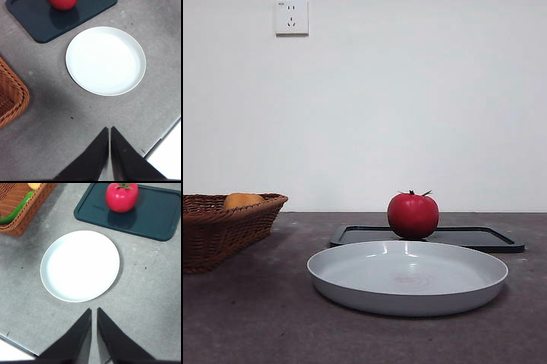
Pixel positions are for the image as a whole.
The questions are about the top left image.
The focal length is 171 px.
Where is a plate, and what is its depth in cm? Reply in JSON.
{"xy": [105, 60], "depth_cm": 41.7}
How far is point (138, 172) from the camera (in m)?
0.070
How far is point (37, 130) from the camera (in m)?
0.337
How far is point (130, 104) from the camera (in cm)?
38.4
